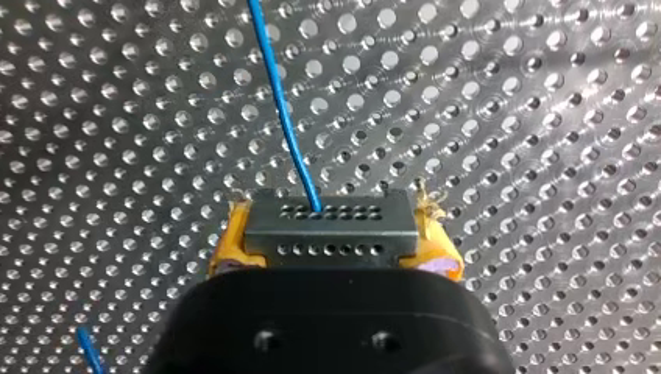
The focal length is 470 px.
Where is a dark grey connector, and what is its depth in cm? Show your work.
Pixel: (328, 226)
Edges: (245, 228), (415, 228)
Apparent size = 415 - 245 = 170 px
Physical size: about 4.5 cm
Depth = focal length * physical size / apparent size = 470 * 4.5 / 170 = 12.4 cm
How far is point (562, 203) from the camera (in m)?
0.280
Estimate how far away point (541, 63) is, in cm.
24.9
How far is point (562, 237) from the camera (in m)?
0.291
